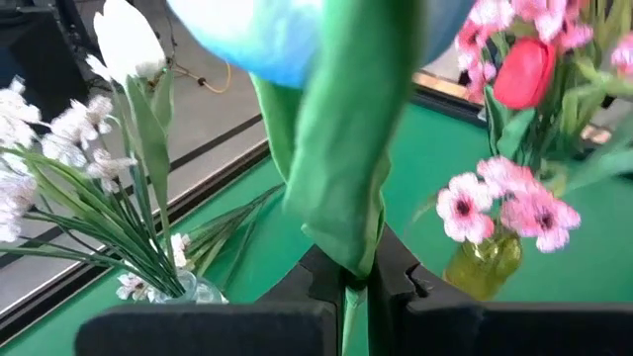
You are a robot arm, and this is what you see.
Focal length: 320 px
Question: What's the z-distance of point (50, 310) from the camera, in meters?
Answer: 0.364 m

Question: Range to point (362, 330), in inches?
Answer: 14.6 in

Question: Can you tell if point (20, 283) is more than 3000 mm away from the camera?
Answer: no

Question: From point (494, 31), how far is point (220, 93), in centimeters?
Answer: 252.2 cm

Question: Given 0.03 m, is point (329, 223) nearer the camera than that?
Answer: no

